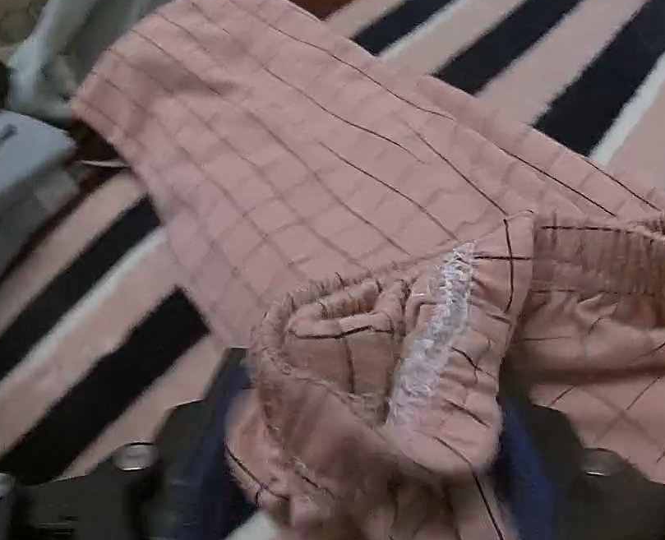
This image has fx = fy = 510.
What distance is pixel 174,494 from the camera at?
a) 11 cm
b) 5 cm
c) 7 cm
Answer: c
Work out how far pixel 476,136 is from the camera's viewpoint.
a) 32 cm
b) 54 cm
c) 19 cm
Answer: c
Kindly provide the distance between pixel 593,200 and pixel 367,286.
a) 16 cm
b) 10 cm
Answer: b
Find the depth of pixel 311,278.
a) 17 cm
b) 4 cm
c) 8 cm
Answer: a
